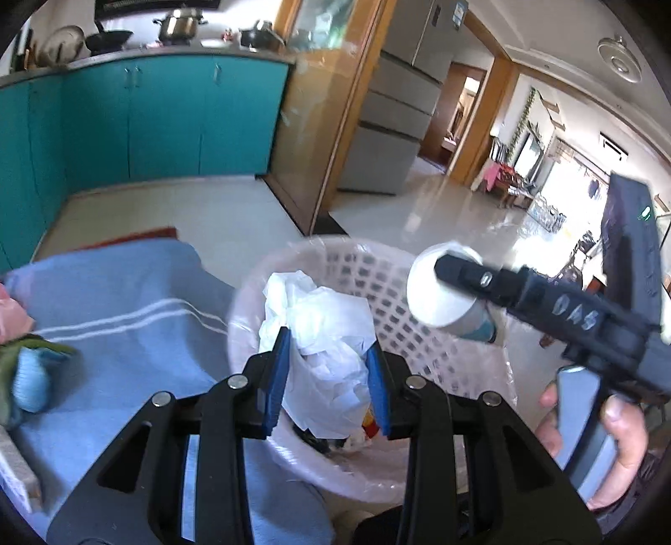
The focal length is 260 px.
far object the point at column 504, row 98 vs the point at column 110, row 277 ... The point at column 504, row 98.
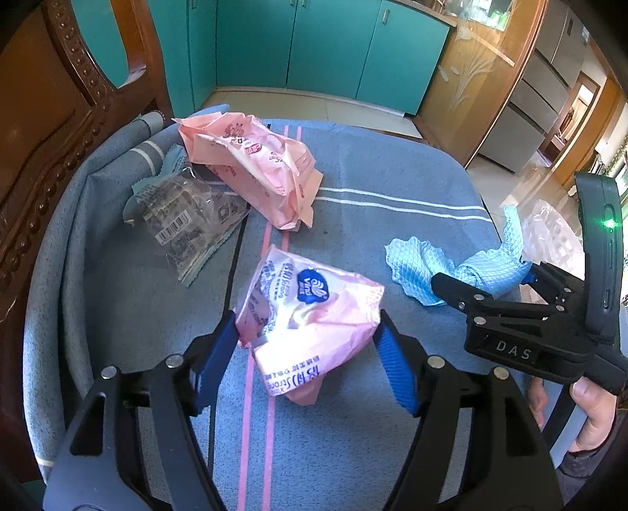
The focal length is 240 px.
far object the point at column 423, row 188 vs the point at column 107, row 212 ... The point at column 423, row 188.
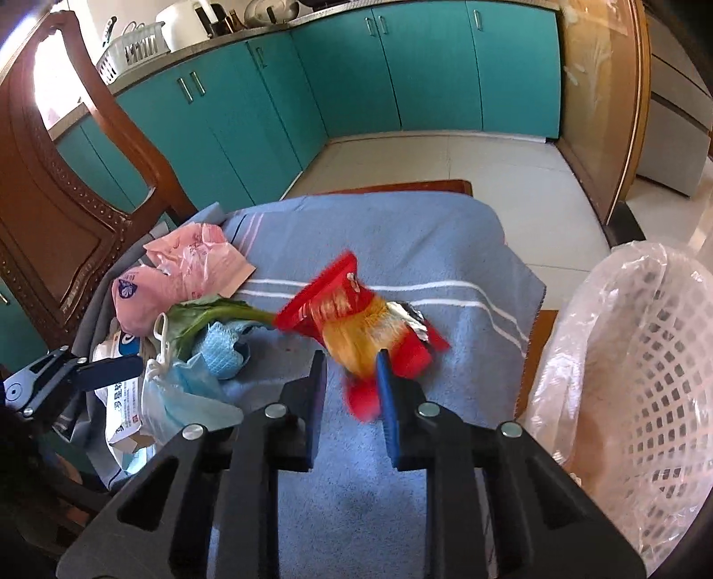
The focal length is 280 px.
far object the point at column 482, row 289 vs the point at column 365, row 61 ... The point at column 365, row 61.
